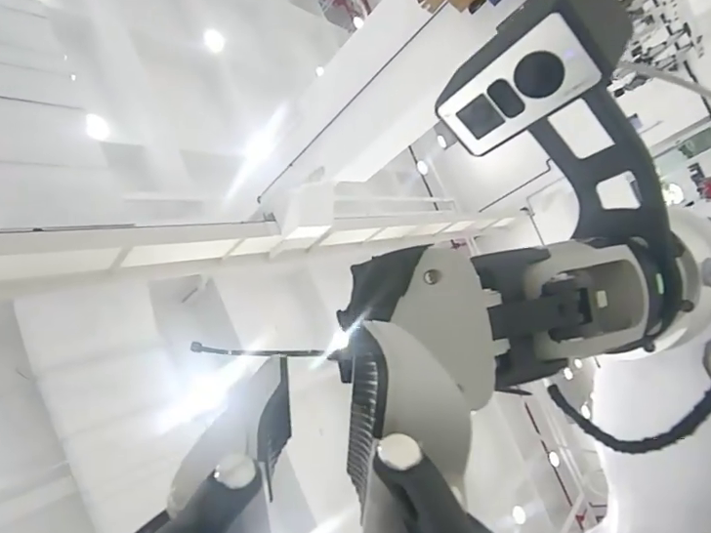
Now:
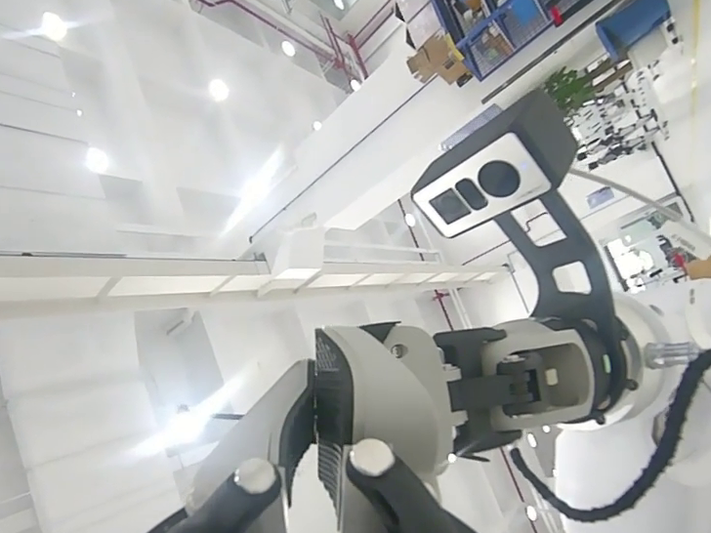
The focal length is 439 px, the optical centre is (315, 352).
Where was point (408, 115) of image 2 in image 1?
[417, 51]
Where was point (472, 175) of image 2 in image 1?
[507, 73]
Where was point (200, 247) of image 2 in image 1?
[208, 211]
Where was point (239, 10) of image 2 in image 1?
out of view
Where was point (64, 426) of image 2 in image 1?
[92, 397]
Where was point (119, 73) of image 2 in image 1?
[109, 30]
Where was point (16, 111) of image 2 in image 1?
[9, 80]
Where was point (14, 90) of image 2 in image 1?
[5, 57]
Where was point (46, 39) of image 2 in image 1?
out of view
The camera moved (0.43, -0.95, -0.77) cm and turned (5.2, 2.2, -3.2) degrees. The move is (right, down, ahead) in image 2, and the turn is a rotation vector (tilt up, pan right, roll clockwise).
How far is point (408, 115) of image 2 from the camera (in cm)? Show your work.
Match in image 1: (417, 51)
Lens distortion: small
With the camera's turn undone = (417, 51) rotated by (-5.2, -2.2, 3.2) degrees = (409, 114)
Parallax in x = 409 − 408 = 1 px, too small to triangulate
Estimated depth ≈ 498.3 cm
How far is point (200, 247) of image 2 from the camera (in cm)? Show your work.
Match in image 1: (208, 211)
Lens distortion: small
With the camera's turn undone = (208, 211) rotated by (-5.2, -2.2, 3.2) degrees = (200, 247)
Parallax in x = 200 − 200 = 0 px, too small to triangulate
Estimated depth ≈ 590.0 cm
